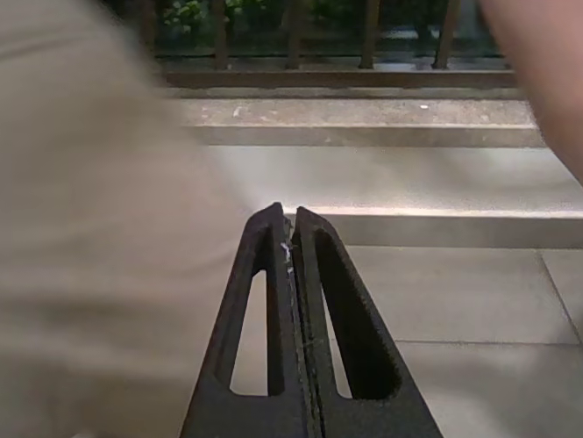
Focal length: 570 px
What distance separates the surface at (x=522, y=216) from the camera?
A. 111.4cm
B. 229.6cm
A
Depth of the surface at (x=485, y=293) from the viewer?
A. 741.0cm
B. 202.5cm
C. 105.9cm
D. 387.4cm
C
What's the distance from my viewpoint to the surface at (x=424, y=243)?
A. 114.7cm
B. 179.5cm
A
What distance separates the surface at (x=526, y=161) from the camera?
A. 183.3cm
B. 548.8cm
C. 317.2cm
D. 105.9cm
D
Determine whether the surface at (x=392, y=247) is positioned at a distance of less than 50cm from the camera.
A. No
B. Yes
A
